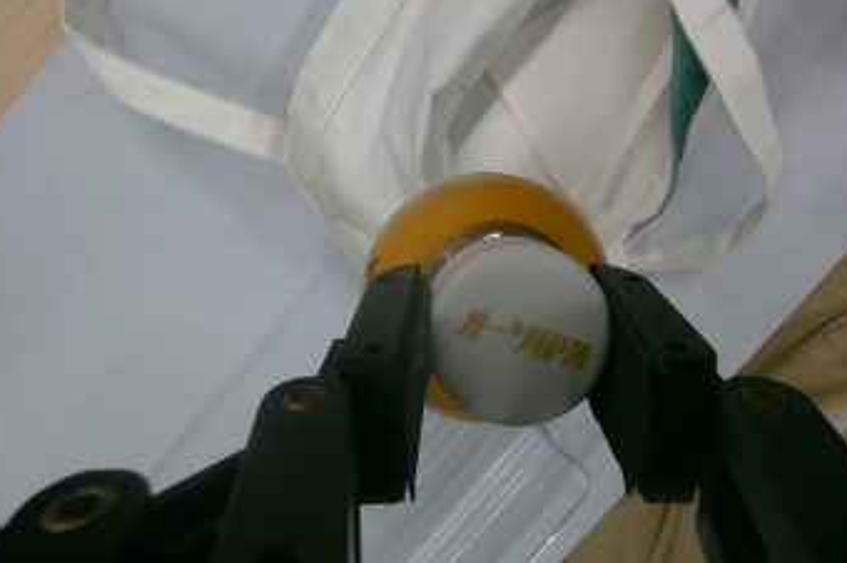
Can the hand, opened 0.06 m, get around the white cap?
Yes.

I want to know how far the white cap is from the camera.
0.088 m.

